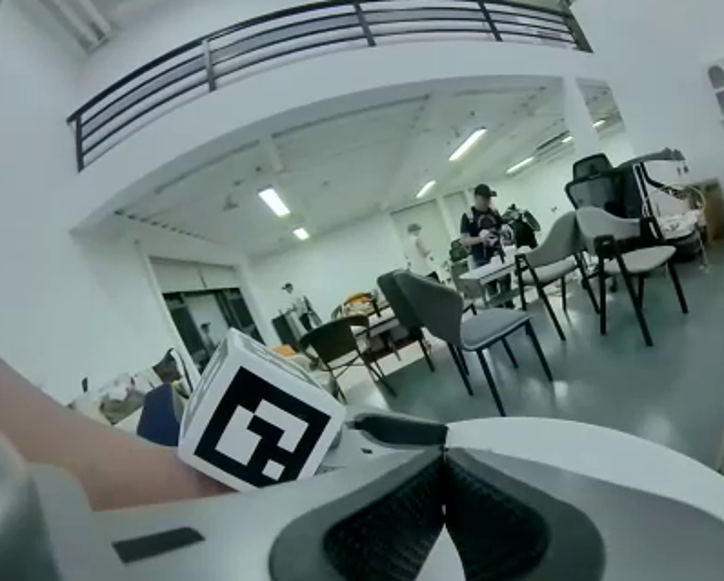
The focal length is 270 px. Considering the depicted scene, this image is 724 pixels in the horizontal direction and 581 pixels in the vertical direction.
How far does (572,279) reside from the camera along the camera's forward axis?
2498 millimetres

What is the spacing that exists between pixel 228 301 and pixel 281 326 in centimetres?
117.5

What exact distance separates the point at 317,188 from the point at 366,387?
3663 millimetres

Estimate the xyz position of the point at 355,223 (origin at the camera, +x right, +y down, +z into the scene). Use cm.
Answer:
(-15.4, -136.0, 561.5)

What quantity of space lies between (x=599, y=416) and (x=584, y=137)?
133.64 inches

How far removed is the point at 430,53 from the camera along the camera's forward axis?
2215mm

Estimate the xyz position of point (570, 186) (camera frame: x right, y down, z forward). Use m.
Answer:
(1.671, -0.921, 1.778)

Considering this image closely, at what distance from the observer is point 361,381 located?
2.532 metres

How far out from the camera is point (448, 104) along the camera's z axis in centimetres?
323.7

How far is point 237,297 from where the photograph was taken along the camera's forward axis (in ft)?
18.958

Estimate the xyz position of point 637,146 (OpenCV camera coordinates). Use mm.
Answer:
(3475, -2079, 2233)

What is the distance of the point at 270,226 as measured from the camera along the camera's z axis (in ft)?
17.846

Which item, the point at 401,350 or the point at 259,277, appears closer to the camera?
the point at 401,350

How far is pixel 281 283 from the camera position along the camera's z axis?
566.9cm

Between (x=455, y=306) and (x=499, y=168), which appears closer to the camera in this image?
(x=455, y=306)

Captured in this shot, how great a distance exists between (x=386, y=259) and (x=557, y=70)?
445.7cm

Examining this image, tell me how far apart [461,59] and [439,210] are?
3350mm

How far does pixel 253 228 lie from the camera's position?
5545 millimetres

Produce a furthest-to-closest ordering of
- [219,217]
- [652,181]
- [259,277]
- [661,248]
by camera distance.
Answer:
[259,277]
[219,217]
[652,181]
[661,248]

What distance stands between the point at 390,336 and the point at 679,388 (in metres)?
2.292

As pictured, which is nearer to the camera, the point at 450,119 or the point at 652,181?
the point at 652,181

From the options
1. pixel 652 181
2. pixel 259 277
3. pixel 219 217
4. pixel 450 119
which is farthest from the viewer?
pixel 259 277

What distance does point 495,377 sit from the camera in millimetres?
1496
